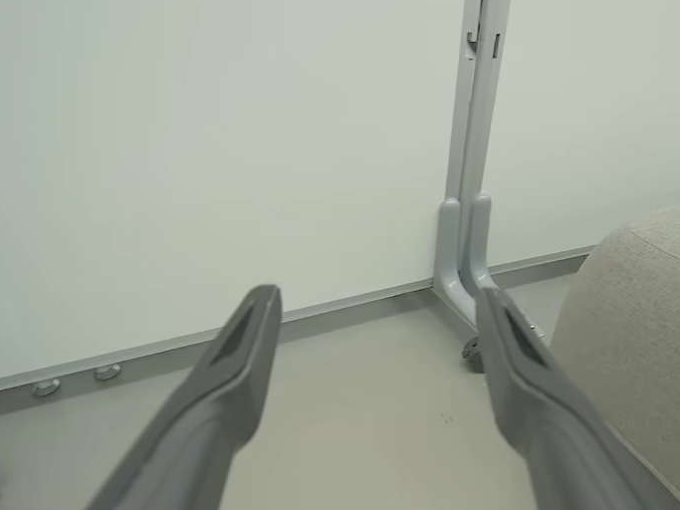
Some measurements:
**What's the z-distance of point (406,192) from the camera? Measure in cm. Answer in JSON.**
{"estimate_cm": 80.7}

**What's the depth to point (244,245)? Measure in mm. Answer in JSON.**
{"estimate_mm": 739}

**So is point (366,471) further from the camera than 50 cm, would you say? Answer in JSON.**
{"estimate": true}

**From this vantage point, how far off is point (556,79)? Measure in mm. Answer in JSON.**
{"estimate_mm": 810}

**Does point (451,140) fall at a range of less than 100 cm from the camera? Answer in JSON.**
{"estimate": true}

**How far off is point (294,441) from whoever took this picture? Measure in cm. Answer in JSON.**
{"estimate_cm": 68.4}

